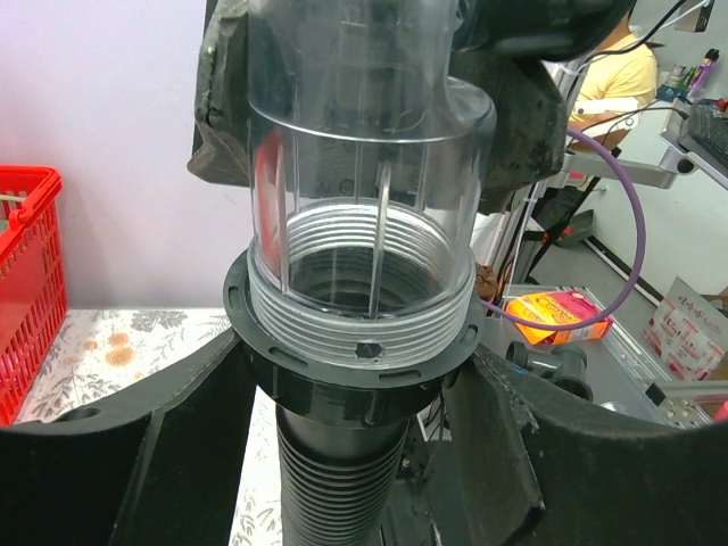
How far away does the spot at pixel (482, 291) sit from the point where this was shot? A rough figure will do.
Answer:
By my estimate, the spot at pixel (482, 291) is 29 in from the camera.
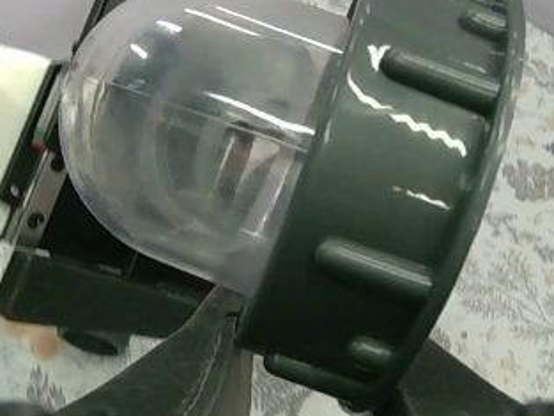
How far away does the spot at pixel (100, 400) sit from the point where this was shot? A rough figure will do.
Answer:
By my estimate, the spot at pixel (100, 400) is 3 in from the camera.
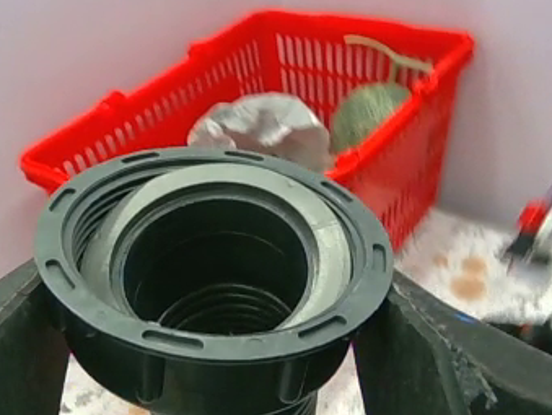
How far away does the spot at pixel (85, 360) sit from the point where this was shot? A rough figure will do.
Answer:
By my estimate, the spot at pixel (85, 360) is 4 in from the camera.
